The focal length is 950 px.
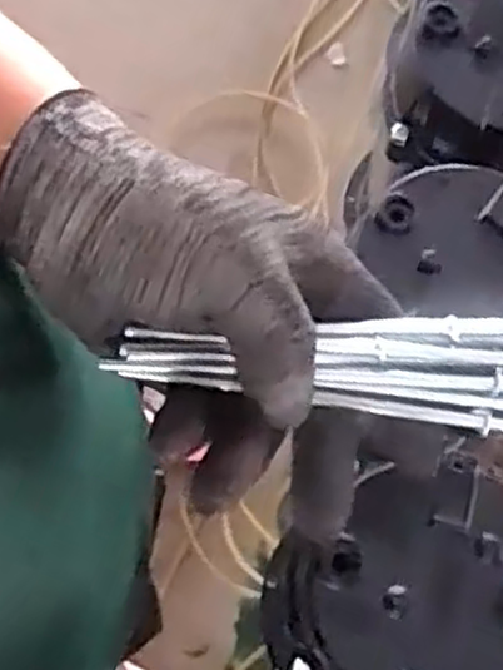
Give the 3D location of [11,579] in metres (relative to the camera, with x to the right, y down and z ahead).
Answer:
(-0.087, 0.088, 0.351)

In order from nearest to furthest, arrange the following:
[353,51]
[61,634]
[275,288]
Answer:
[275,288] → [61,634] → [353,51]

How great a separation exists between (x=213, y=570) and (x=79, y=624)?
3.359 ft

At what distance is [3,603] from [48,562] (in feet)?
0.079

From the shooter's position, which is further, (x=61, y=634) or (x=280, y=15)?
(x=280, y=15)

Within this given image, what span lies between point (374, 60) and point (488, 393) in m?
1.400

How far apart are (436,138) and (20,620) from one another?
1.079 feet

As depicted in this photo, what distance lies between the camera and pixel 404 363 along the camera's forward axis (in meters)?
0.333

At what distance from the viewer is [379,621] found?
1.362 feet

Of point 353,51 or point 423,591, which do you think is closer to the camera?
point 423,591

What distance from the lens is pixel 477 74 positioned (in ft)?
1.627

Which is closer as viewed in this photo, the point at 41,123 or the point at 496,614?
the point at 41,123

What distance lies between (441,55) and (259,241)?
24.8 cm

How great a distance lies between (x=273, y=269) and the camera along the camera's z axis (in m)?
0.306

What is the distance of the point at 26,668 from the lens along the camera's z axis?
37.2cm

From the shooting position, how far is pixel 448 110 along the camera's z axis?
50.7 cm

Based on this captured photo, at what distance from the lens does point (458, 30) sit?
0.501 meters

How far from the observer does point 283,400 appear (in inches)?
12.36

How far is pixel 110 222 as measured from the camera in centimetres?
30.5

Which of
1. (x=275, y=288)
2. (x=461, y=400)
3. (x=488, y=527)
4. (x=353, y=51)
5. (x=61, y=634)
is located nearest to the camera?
(x=275, y=288)

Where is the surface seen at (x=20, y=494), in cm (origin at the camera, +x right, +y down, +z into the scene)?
(-8.4, 5.8, 35.2)

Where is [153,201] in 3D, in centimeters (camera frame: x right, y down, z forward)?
(-3.2, -4.3, 30.3)

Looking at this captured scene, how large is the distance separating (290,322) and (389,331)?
0.150 feet
